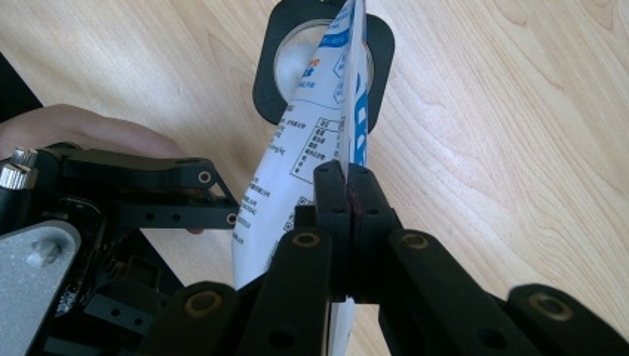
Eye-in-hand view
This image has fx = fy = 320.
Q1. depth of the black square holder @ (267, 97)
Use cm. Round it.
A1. Roughly 18 centimeters

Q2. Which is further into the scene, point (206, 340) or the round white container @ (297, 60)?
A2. The round white container @ (297, 60)

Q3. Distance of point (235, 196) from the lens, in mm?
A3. Roughly 268 millimeters

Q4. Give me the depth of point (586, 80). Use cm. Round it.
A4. Roughly 28 centimeters

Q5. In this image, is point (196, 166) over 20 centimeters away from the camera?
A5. No

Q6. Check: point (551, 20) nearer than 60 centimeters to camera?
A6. Yes

